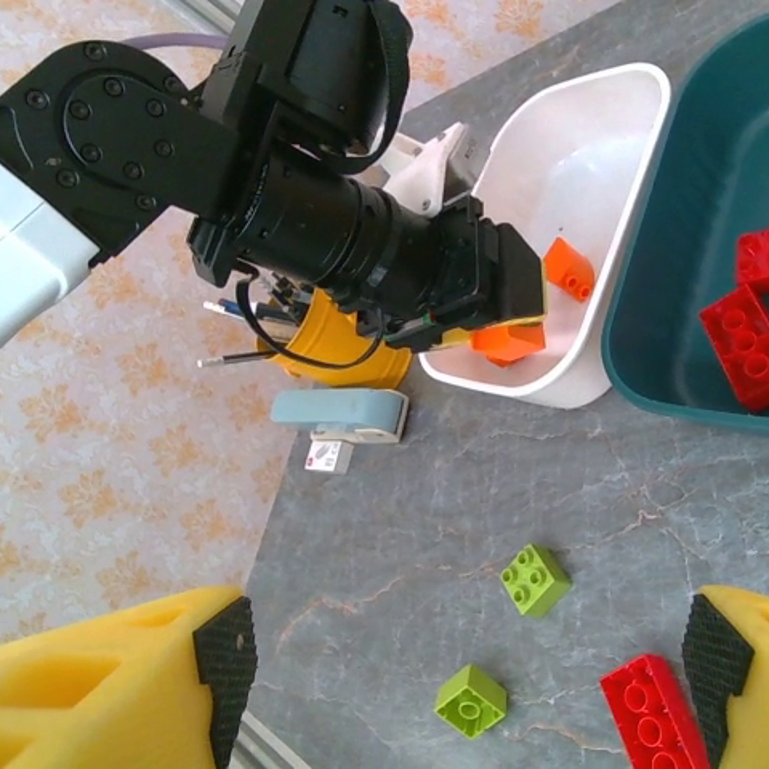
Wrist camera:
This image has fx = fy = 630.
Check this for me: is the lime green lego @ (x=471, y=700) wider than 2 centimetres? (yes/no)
yes
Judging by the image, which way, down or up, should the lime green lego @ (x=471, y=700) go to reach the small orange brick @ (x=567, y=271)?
up
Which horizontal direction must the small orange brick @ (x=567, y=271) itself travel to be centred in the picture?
left
